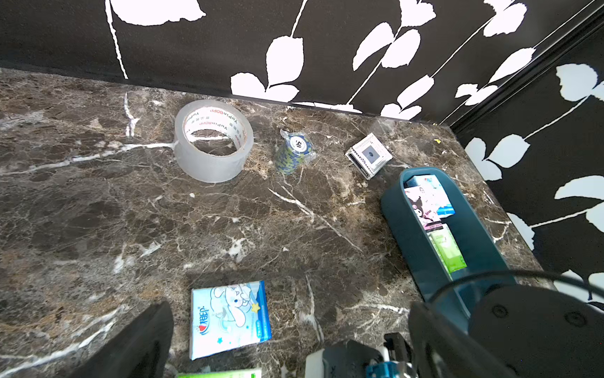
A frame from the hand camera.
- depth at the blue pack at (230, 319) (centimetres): 22.9
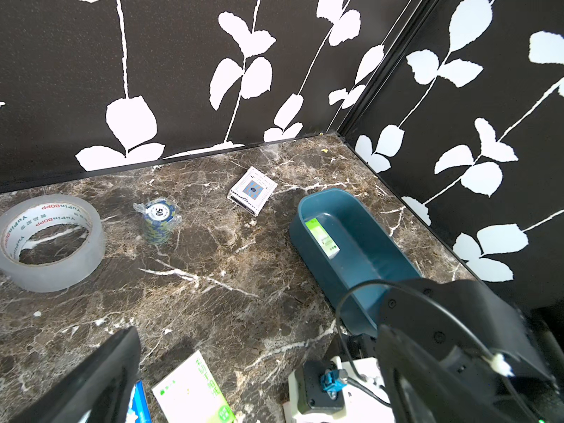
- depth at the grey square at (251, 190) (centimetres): 44.9
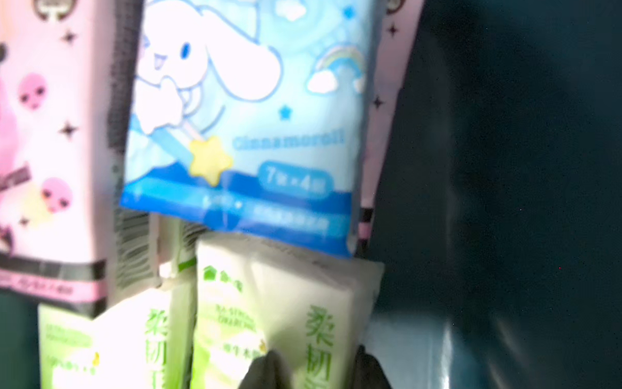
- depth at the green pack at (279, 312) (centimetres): 8.7
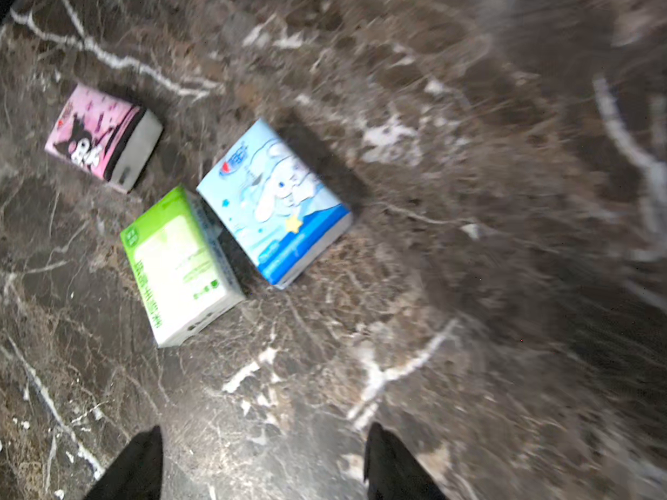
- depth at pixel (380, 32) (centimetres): 22.0
